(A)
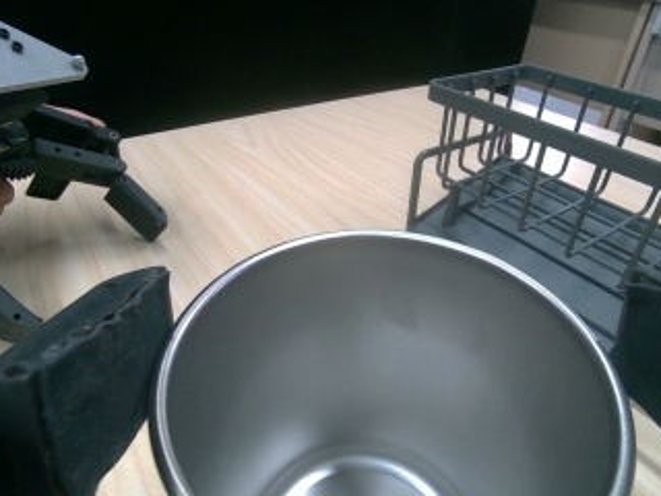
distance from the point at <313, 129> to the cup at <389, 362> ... 38.2 centimetres
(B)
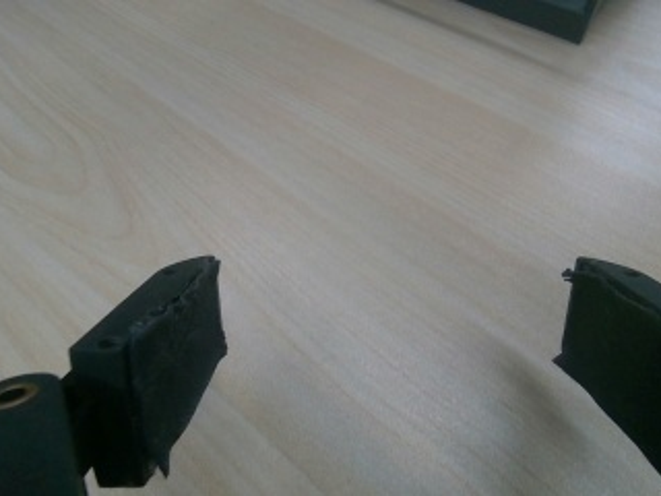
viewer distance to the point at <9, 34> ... 22.7 centimetres
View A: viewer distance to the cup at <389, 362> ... 11.7 centimetres
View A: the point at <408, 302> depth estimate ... 11.2 centimetres
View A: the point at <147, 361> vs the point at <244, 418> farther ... The point at <244, 418>
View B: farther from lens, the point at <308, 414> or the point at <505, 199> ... The point at <505, 199>
